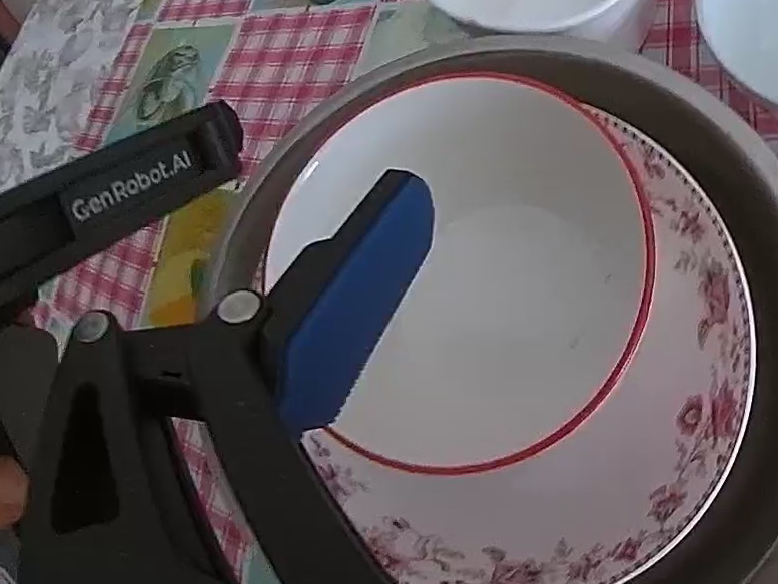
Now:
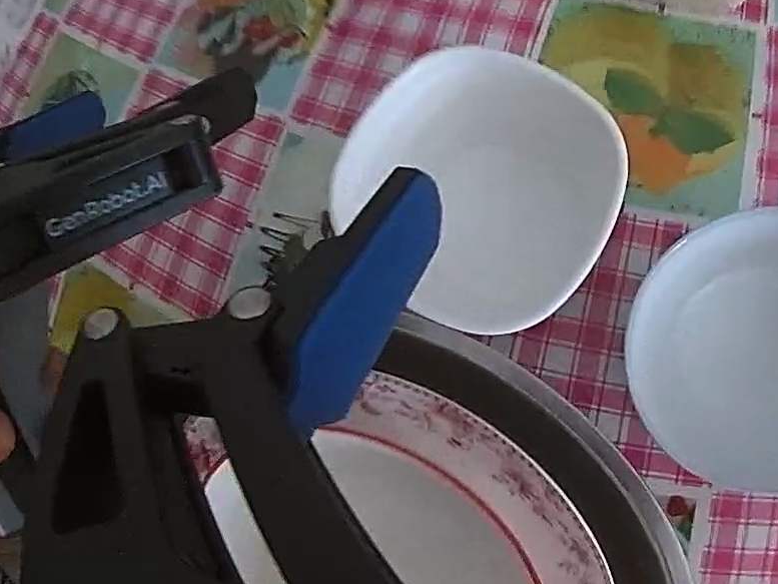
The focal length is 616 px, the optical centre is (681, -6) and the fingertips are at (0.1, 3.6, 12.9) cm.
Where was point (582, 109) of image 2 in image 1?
out of view
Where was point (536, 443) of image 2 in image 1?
[632, 109]
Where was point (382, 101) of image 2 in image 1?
out of view
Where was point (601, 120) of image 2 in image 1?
out of view
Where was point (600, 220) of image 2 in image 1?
out of view
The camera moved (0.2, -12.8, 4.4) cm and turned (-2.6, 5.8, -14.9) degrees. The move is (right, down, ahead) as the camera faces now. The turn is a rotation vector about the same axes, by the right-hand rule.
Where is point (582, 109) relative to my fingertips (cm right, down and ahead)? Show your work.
Same point in image 1: out of view, so can't triangulate
Estimated depth ≈ 24.1 cm
Right of the camera ≈ -4.0 cm
Down from the camera ≈ 4.6 cm
Offset = (right, down, depth) - fingertips = (-4.0, 4.6, 24.1) - (0.1, 3.6, 12.9) = (-4.1, 1.0, 11.2) cm
If I closed now, would that point be between the fingertips? no
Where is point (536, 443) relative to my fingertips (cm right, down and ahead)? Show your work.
Same point in image 1: (632, 109)
Lens distortion: too large to triangulate
Estimated depth ≈ 16.1 cm
Right of the camera ≈ -4.8 cm
Down from the camera ≈ 14.9 cm
Offset = (right, down, depth) - fingertips = (-4.8, 14.9, 16.1) - (0.1, 3.6, 12.9) = (-4.9, 11.3, 3.2) cm
If I closed now, would that point be between the fingertips? no
